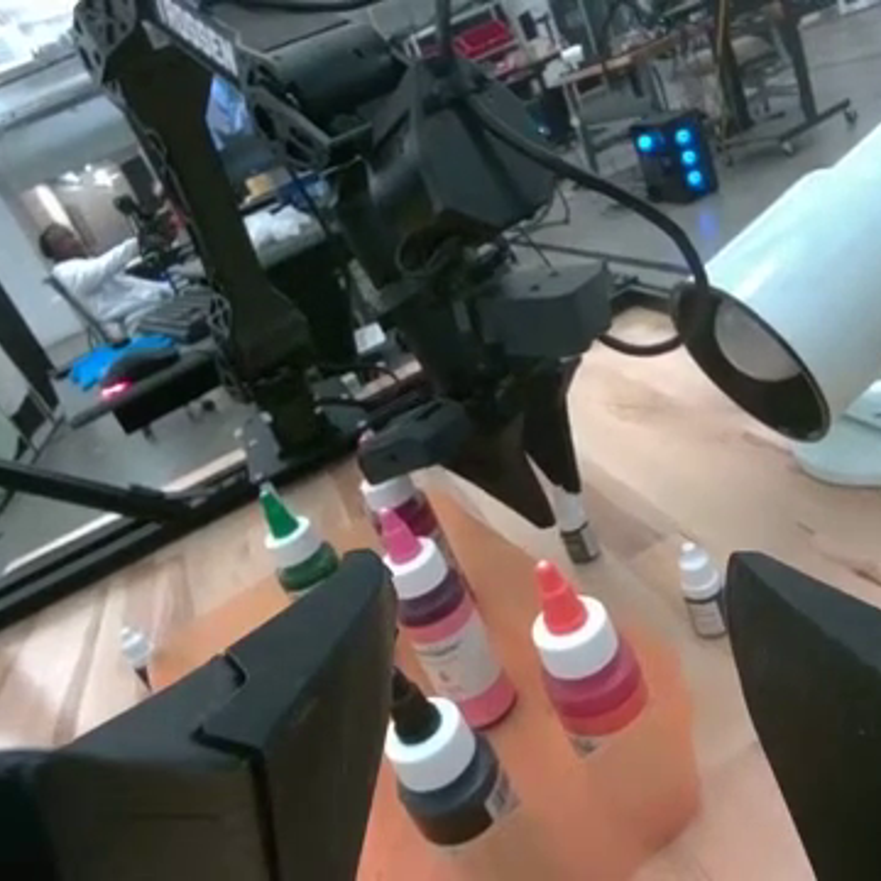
Operator: If the white cylinder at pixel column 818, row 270 stays perfectly still, does the gripper have to move to the right to line up with it?
Robot: Yes
Operator: Is the black-tipped bottle currently positioned right of the claw?
Robot: No
Operator: Depth from the camera, the black-tipped bottle as reference: is the white cylinder farther or closer?
Robot: Farther
